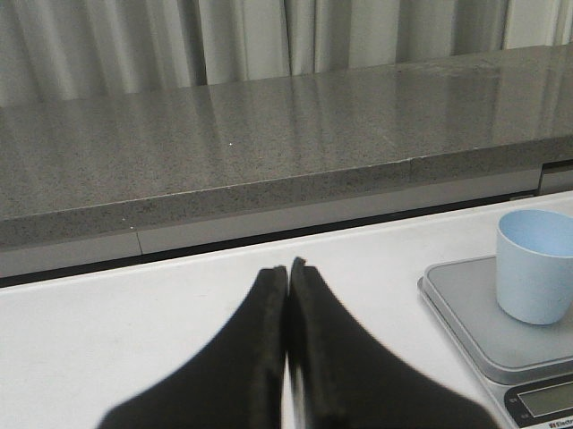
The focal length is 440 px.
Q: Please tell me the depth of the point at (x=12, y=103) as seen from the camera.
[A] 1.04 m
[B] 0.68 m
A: A
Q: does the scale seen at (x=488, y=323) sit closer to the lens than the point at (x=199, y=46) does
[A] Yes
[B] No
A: A
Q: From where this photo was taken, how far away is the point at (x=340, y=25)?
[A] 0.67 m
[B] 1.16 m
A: B
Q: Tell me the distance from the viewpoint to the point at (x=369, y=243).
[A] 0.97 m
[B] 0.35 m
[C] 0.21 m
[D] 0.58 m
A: D
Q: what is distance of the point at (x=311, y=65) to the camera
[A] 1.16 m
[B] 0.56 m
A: A
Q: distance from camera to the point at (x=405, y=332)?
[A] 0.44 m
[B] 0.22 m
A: A
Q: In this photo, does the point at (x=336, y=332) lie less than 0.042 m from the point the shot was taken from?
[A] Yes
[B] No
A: B
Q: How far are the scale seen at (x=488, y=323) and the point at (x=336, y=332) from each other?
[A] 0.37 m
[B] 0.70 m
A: A
